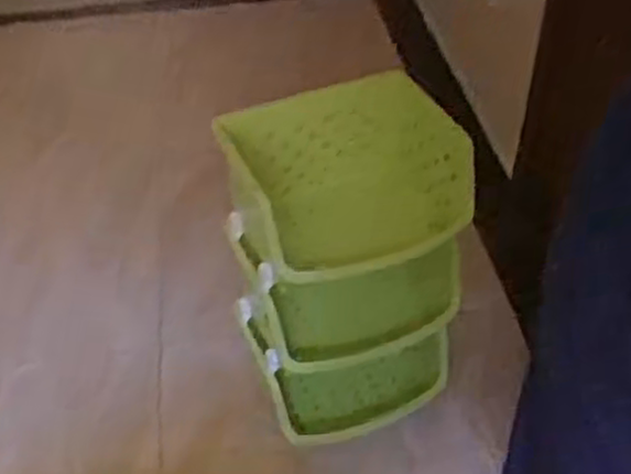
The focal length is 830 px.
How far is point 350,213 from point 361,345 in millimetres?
263

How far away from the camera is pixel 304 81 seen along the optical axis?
9.299ft

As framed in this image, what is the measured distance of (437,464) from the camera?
1767 millimetres

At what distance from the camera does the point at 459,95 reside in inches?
55.15

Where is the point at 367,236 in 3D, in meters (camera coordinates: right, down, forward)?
(0.097, -0.001, 1.549)

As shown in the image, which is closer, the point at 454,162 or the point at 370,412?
the point at 454,162

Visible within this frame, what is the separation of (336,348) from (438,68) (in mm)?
567

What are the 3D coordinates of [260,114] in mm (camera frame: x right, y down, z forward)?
(-95, -213, 1426)

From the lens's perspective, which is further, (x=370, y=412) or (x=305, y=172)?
(x=370, y=412)

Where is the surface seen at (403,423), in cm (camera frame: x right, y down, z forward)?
(18.9, 40.2, 178.5)

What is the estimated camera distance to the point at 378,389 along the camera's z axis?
1727mm

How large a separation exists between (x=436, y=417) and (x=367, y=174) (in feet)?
1.955

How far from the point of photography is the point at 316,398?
1682 mm

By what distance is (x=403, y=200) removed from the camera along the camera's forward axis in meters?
1.514

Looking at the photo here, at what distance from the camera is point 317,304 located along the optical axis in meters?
1.494

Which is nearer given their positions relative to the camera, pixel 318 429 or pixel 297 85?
pixel 318 429

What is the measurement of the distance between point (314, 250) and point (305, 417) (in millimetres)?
388

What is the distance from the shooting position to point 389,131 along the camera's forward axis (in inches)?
58.88

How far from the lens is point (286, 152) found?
1.487 m

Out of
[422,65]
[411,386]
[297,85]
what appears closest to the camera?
[422,65]

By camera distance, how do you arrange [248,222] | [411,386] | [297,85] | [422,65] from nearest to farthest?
[422,65]
[248,222]
[411,386]
[297,85]

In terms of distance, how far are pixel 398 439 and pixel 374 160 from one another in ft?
2.107

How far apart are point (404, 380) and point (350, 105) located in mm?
548
